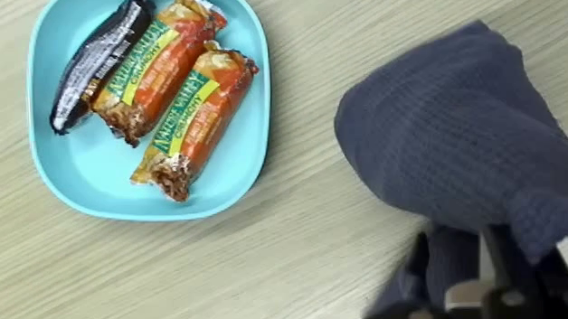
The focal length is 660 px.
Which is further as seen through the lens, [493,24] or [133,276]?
[133,276]

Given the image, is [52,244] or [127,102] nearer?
[127,102]

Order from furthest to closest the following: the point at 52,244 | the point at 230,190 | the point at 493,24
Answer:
the point at 52,244 > the point at 230,190 > the point at 493,24

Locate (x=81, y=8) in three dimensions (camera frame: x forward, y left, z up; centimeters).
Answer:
(55.2, 15.2, 11.5)

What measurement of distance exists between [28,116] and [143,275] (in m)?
0.15

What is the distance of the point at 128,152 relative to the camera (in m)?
0.56

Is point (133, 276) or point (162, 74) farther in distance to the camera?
point (133, 276)

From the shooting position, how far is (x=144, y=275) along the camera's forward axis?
1.839 feet

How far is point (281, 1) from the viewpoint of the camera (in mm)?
538

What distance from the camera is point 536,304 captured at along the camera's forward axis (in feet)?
0.37

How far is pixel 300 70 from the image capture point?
1.750 ft

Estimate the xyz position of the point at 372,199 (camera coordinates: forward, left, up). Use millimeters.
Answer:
(520, -70, -32)

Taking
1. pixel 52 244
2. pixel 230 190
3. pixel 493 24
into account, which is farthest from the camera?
pixel 52 244

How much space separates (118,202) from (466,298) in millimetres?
455

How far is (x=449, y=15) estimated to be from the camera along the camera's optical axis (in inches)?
19.98

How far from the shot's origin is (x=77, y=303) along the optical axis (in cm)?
57.3

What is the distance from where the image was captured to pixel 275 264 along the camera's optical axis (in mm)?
536

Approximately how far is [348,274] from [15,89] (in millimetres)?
309

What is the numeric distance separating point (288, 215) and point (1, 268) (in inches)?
9.58

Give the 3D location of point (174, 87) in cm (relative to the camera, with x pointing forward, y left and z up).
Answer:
(53.3, 8.2, 5.5)

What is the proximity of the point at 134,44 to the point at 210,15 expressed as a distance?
62mm

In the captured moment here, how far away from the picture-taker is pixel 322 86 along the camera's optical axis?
1.737 ft

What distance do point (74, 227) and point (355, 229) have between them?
0.23m
